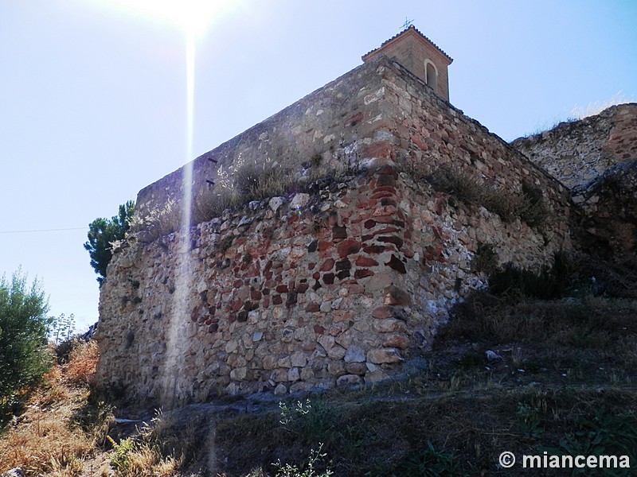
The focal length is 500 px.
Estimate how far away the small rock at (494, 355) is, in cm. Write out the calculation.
Edge pixels: (485, 356), (502, 356)
True size ≈ 17.4 cm
Size in pixels = 502 − 485 = 17 px
Depth = focal length × true size ÷ size in pixels = 500 × 17.4 ÷ 17 = 511.8 cm
